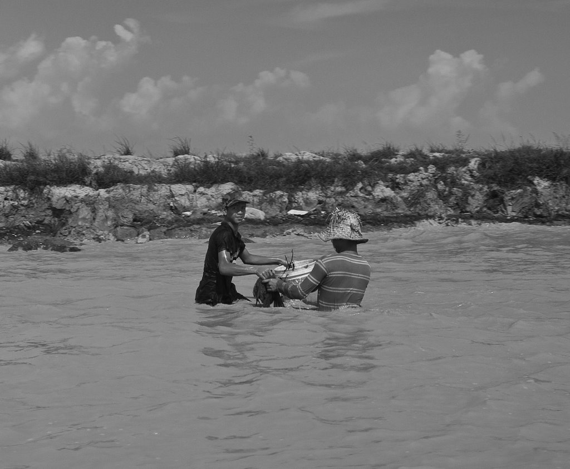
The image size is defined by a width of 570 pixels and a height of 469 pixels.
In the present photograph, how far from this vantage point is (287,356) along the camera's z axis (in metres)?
5.49

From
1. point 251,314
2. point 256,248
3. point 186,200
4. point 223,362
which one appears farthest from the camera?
point 186,200

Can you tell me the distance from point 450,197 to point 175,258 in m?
8.27

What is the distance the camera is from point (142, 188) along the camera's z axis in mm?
16953

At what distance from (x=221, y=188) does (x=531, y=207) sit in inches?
321

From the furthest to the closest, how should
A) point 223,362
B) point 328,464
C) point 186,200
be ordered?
point 186,200 > point 223,362 > point 328,464

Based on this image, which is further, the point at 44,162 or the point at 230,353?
the point at 44,162

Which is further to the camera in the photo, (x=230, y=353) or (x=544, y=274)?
(x=544, y=274)

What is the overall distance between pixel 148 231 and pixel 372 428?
12.6m

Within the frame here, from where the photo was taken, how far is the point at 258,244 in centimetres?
1454

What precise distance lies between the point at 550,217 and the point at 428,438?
1475 cm

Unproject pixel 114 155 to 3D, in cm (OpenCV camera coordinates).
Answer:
(-495, -230, 1941)

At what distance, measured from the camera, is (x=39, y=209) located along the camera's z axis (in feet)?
54.7

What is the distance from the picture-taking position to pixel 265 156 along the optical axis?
20.0 metres

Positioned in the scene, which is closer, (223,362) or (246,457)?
(246,457)

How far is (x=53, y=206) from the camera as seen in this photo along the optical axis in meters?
16.7

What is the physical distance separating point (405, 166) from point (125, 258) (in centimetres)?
884

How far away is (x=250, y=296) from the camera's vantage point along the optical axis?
971 cm

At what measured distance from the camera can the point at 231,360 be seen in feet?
17.7

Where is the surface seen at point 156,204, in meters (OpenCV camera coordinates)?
(-3.25, -0.76, 16.86)

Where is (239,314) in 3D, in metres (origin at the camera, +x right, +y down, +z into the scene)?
(-0.49, 0.85, 7.11)

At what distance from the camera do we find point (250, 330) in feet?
21.3

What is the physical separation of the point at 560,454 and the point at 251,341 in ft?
10.3
